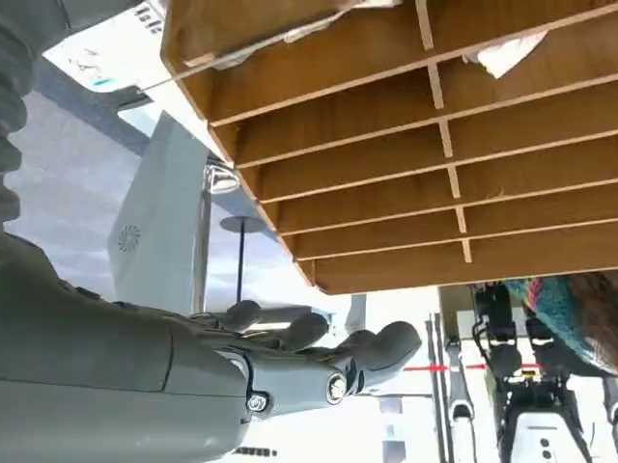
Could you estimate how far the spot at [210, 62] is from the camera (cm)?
17.1
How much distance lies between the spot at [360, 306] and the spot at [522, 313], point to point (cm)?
181.1
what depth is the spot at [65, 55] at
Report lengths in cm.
21.8
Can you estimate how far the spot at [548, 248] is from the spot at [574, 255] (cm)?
1.2
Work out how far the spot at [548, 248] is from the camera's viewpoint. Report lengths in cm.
23.3
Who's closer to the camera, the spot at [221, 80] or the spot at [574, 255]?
spot at [221, 80]
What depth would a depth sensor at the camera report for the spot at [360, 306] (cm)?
368.4
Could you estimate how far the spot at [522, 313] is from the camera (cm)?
198.1
